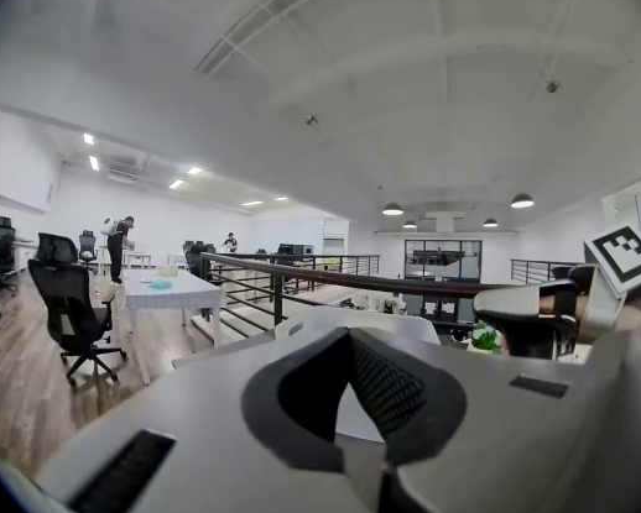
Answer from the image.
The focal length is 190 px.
### In terms of distance to the camera, which is greater: the point at (423,130) or the point at (498,186)?
The point at (498,186).

### In terms of distance to the camera, which is greater: the point at (253,105) or the point at (172,291)?
The point at (253,105).

### In terms of distance to the camera, which is greater: the point at (430,197) or the point at (370,314)?
The point at (430,197).

